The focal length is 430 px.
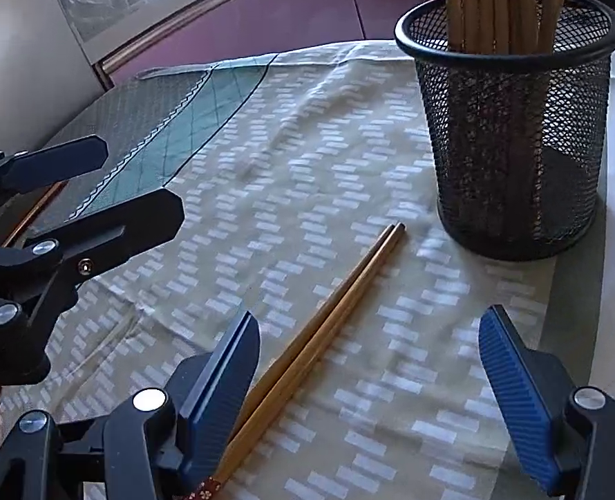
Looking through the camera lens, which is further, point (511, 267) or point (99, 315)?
point (99, 315)

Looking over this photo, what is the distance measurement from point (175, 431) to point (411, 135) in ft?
0.74

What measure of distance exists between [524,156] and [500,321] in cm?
6.5

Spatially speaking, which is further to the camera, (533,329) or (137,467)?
(533,329)

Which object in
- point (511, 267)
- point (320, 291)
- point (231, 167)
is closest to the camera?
point (511, 267)

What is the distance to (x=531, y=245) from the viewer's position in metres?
0.16

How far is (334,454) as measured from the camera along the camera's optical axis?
0.14m

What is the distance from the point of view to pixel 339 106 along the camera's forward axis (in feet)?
0.99

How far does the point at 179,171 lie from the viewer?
325mm

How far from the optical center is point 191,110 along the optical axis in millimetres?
396

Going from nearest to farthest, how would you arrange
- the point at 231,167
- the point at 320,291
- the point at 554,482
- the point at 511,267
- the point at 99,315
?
the point at 554,482 < the point at 511,267 < the point at 320,291 < the point at 99,315 < the point at 231,167

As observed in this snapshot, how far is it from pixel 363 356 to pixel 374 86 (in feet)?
0.71

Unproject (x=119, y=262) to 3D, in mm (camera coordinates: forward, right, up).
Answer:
(118, -56, -5)

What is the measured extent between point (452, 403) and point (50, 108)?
600mm

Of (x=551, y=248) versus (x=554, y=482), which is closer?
(x=554, y=482)

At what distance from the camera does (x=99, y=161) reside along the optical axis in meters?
0.20

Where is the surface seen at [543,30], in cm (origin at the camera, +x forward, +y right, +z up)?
(13.5, 9.3, 8.8)

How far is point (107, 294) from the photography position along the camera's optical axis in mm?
251

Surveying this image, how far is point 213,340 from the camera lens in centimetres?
20.1

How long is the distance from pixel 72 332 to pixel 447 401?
0.22 m

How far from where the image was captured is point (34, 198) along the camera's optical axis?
38.6 cm

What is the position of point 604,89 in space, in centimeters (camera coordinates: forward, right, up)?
(11.6, 10.5, 5.6)

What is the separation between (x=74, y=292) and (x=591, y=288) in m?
0.19
